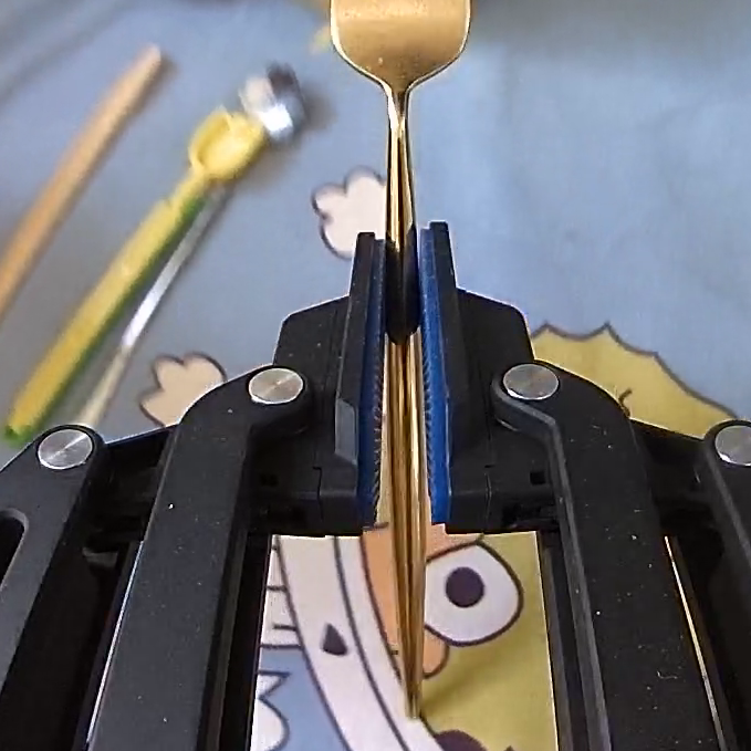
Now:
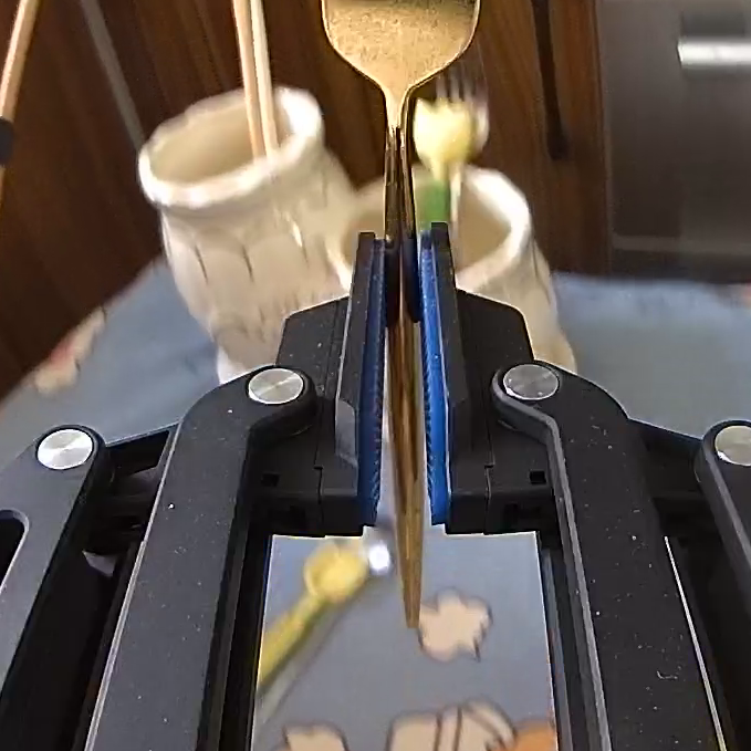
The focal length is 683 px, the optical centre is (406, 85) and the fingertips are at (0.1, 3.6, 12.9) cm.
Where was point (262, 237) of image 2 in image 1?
out of view
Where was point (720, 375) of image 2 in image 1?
out of view
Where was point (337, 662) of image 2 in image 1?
[219, 259]
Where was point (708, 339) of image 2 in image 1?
out of view
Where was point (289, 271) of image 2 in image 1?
out of view
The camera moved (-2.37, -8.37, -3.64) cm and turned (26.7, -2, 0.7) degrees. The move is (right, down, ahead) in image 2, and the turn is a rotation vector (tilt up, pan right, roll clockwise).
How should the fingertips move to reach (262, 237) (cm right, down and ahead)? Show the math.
In image 1: out of view, so can't triangulate
Depth ≈ 26.2 cm
Right of the camera ≈ -5.7 cm
Down from the camera ≈ 6.0 cm
From the fingertips = (right, down, depth) - fingertips = (-5.7, 6.0, 26.2) - (0.1, 3.6, 12.9) = (-5.8, 2.4, 13.3) cm
Would the fingertips close on that exact spot? no
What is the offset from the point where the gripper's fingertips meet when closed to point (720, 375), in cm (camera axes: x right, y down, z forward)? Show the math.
In image 1: out of view, so can't triangulate
Depth ≈ 28.9 cm
Right of the camera ≈ 15.5 cm
Down from the camera ≈ 14.3 cm
From the fingertips = (right, down, depth) - fingertips = (15.5, 14.3, 28.9) - (0.1, 3.6, 12.9) = (15.4, 10.7, 16.0) cm
Would the fingertips close on that exact spot? no
